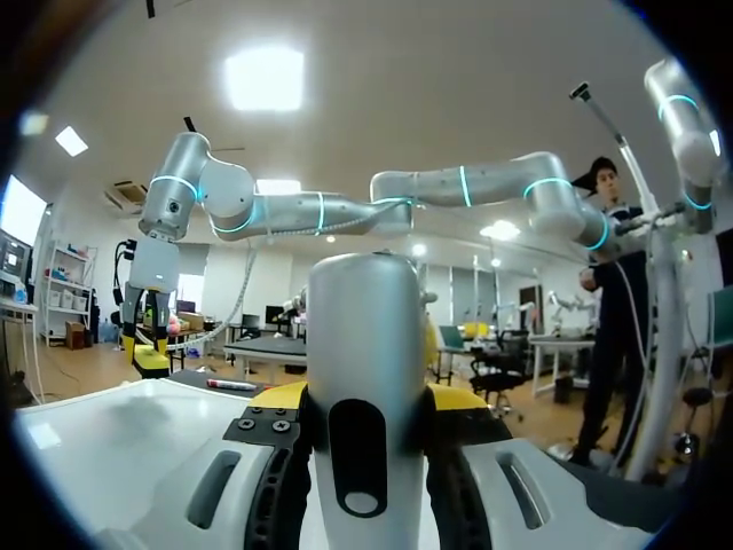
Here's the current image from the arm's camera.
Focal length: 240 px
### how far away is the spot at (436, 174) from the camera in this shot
Estimated at 1.7ft.

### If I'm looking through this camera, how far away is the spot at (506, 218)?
It's 11.0ft away.

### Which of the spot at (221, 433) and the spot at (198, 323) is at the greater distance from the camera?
That's the spot at (198, 323).

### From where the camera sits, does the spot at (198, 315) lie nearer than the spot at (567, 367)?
Yes

